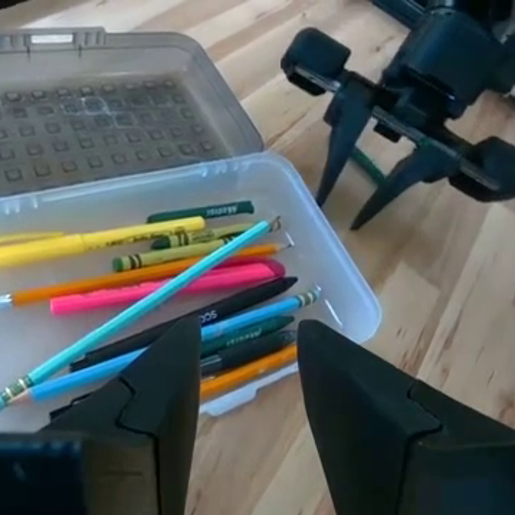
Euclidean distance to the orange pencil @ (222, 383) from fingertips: 15.2 centimetres.
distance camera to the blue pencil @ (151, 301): 25.7 centimetres.
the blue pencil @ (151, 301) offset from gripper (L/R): Left by 4.5 centimetres.
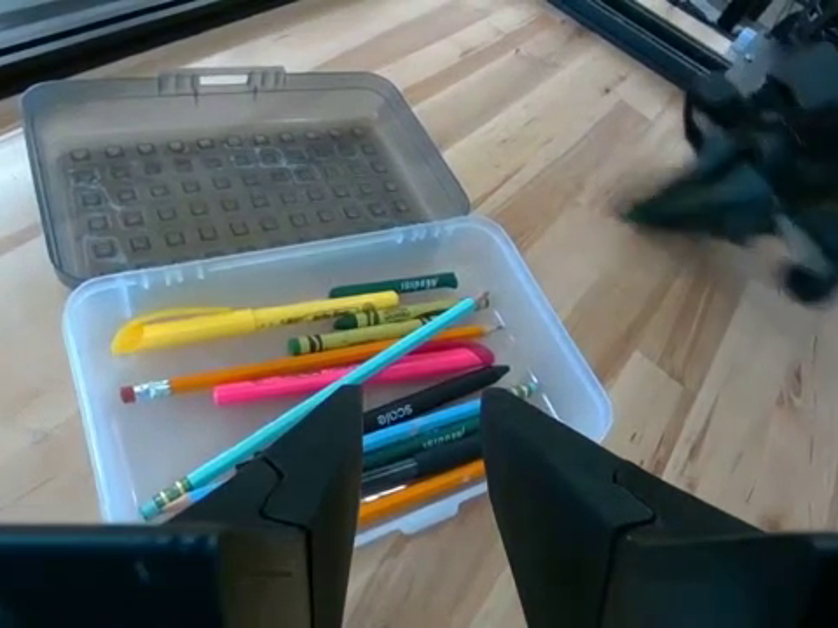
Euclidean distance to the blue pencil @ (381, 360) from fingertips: 16.5 centimetres.
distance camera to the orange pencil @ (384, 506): 24.8 centimetres.
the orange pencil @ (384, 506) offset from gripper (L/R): Left by 0.8 centimetres.
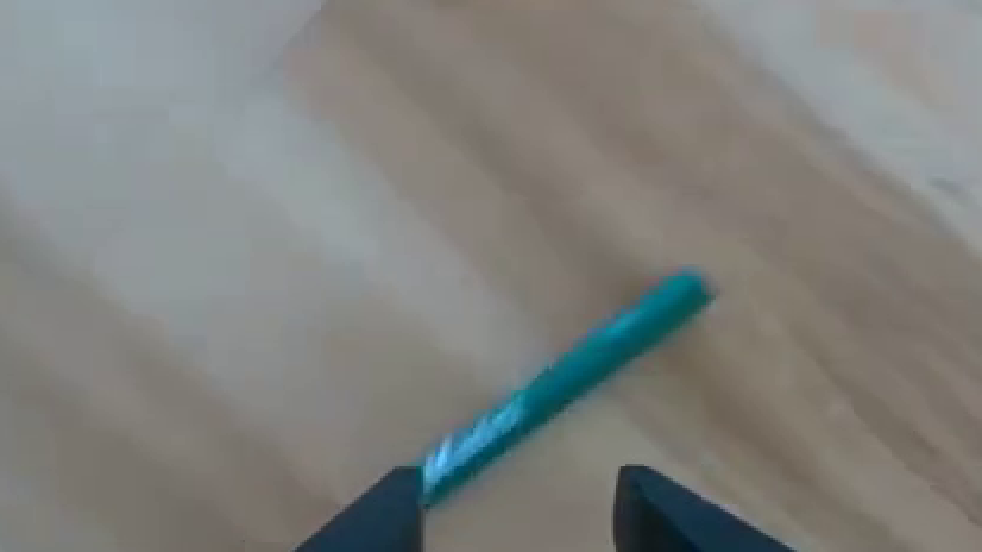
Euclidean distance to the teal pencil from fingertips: 5.9 centimetres.
